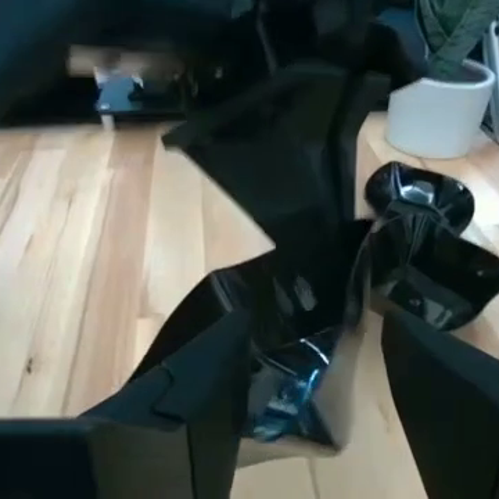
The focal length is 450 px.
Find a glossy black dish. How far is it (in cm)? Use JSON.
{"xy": [406, 189], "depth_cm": 36.6}
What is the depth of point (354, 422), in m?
0.233
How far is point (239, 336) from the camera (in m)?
0.089
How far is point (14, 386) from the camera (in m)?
0.244
